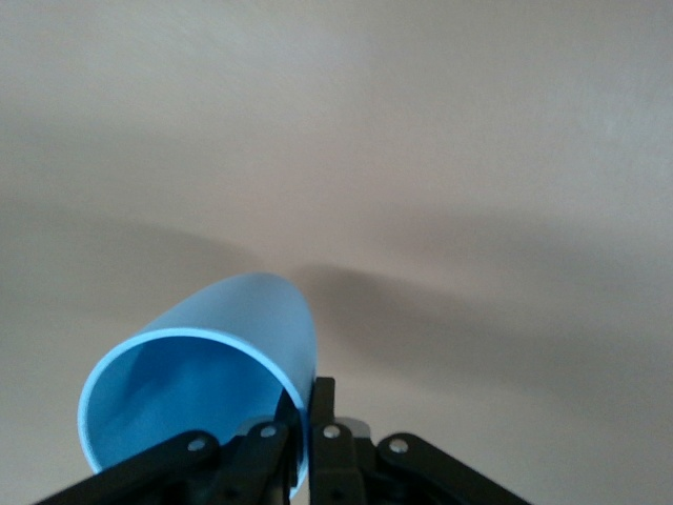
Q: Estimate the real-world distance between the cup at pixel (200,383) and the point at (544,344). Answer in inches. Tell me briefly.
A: The 3D distance between the cup at pixel (200,383) and the point at (544,344) comes to 9.8in.
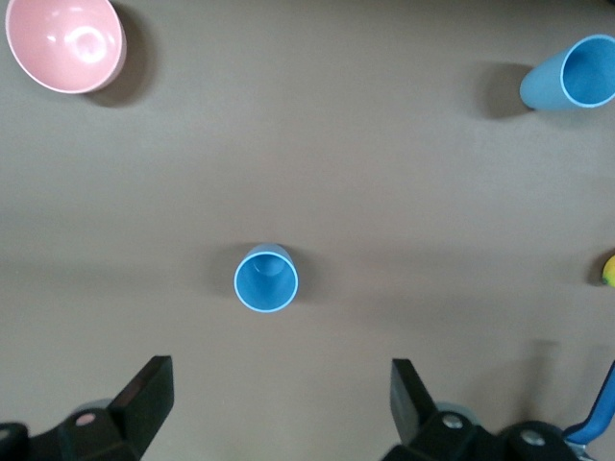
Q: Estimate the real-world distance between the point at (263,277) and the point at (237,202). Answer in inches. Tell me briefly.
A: The 3D distance between the point at (263,277) and the point at (237,202) comes to 4.6in.
